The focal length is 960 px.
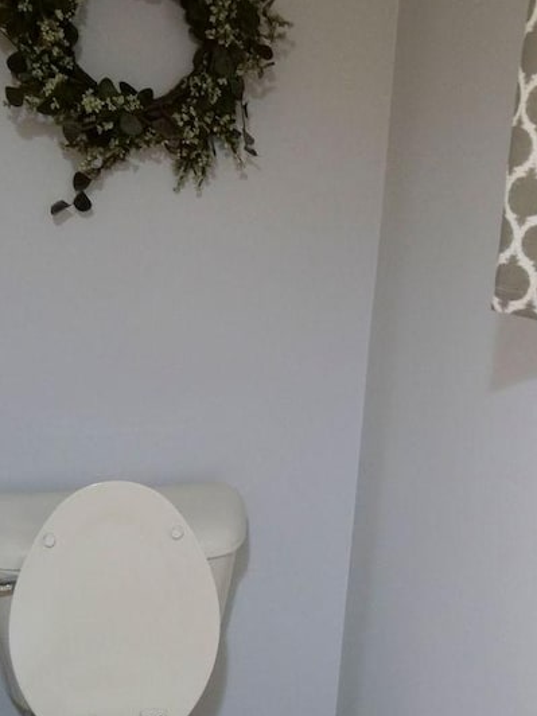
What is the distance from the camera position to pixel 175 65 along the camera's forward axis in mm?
1670

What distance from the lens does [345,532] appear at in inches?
78.8

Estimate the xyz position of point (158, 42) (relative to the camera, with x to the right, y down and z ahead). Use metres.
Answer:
(-0.19, -0.53, 1.65)

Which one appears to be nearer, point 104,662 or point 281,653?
point 104,662

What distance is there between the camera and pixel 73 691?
64.2 inches

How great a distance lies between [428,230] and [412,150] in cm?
16

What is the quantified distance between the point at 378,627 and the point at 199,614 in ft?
1.28

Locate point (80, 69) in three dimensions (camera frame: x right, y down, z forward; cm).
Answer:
(-31, -47, 158)

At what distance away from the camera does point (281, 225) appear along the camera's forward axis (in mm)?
1786

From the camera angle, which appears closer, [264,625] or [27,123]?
[27,123]

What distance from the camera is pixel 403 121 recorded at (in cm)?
172

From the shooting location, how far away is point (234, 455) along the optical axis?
6.20 feet

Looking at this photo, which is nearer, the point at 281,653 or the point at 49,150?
the point at 49,150

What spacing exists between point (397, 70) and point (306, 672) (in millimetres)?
1257

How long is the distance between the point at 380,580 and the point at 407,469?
0.27 meters

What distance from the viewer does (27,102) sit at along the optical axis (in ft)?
5.23

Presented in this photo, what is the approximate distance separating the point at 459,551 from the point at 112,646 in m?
0.62

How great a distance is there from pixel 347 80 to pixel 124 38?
40cm

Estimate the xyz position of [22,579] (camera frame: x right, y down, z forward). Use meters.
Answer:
(-0.41, 0.37, 1.58)

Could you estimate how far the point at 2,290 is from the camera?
1.70 metres

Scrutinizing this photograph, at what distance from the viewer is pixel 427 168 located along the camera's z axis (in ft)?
5.29
